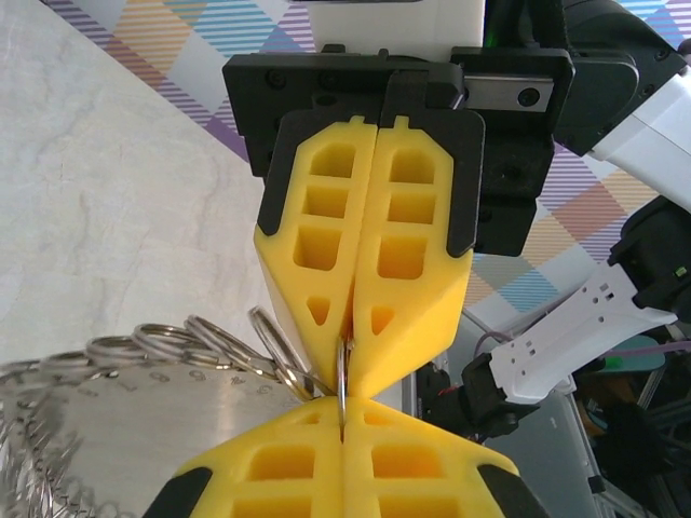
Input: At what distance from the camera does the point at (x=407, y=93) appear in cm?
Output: approximately 11cm
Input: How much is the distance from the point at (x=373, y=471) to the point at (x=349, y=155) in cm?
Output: approximately 7cm
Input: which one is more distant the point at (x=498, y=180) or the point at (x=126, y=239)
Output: the point at (x=126, y=239)
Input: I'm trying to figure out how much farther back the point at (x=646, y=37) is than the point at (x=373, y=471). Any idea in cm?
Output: approximately 12cm
